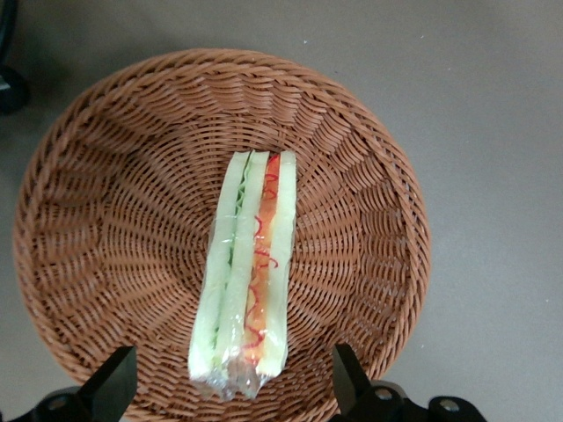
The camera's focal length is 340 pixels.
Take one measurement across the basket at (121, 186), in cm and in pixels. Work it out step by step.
Real size ≈ 28.3 cm
Opposite edges: (14, 235), (428, 235)
Size in the image = 428 − 14 = 414 px
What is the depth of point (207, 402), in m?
0.274
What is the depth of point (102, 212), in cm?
26.2
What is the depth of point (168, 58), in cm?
20.8
